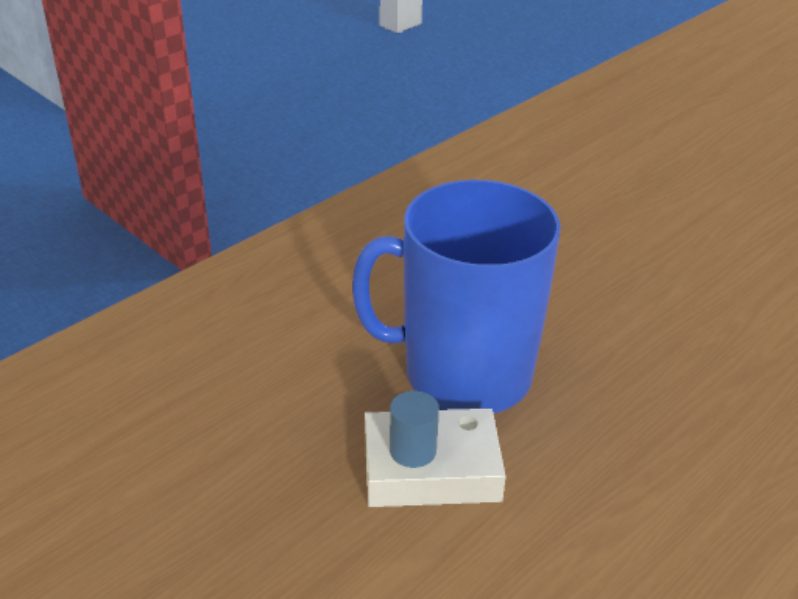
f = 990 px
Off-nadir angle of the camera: 52°
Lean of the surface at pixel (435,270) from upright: 0°
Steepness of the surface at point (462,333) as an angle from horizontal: 88°
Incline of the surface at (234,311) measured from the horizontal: 0°
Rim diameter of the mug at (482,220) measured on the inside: 8 cm
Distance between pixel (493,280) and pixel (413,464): 11 cm
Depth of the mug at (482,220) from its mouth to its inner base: 11 cm
